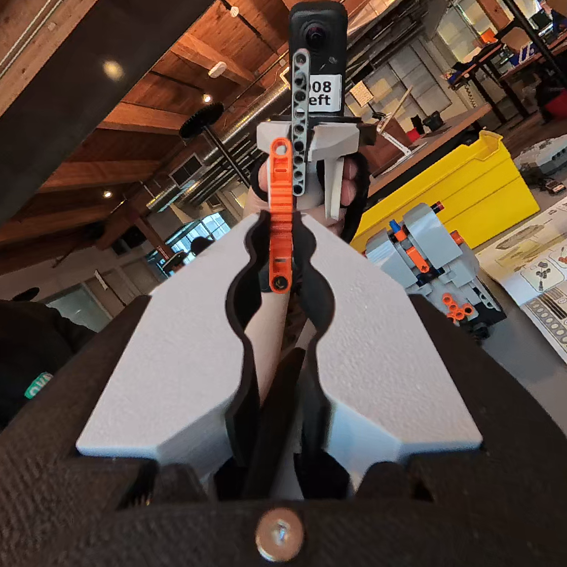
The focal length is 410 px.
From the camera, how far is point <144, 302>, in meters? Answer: 0.094 meters
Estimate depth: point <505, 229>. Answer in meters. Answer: 0.503 meters
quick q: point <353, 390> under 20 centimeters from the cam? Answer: yes
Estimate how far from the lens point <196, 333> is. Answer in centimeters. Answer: 8.6 centimeters
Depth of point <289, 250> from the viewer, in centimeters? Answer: 13.8 centimeters
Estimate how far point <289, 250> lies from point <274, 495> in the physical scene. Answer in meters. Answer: 0.283 meters
